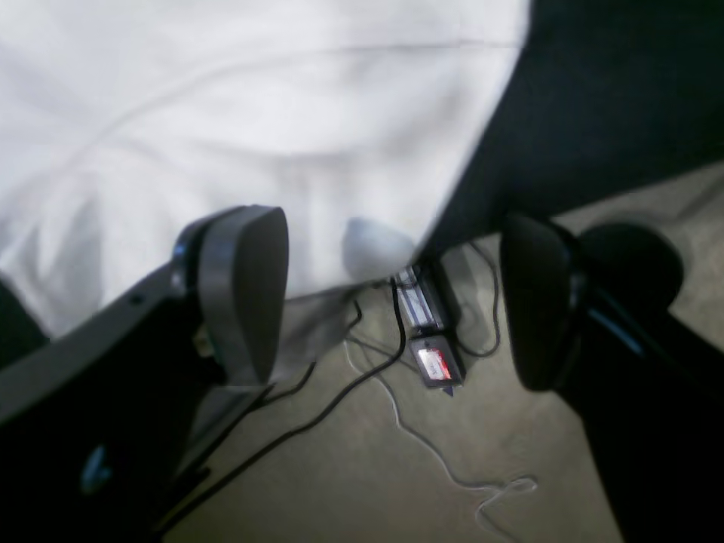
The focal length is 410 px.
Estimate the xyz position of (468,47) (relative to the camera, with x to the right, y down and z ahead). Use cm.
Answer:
(3.4, -7.1, 13.0)

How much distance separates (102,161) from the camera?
0.676ft

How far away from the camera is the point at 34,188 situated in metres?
0.226

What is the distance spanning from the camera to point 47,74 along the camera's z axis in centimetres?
20.2

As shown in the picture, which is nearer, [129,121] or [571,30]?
[571,30]

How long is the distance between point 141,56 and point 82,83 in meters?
0.039

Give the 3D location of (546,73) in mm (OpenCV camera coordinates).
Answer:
(56, -60, 122)

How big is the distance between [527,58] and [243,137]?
11.0cm

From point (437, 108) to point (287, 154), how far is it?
0.061 metres

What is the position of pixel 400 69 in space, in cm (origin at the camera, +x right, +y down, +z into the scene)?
(1.3, -6.8, 13.9)

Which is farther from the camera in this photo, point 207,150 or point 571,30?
point 207,150

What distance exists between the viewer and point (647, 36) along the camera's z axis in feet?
0.354

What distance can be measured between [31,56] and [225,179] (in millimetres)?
117

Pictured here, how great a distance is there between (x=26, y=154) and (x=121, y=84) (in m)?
0.077

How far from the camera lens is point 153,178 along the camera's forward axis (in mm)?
196

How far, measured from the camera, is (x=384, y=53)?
5.53 inches

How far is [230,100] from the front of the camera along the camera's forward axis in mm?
170

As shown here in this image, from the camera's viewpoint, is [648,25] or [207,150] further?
[207,150]

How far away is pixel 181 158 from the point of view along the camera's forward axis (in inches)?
7.35

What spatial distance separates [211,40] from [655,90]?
155mm

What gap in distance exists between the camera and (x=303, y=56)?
0.495 feet
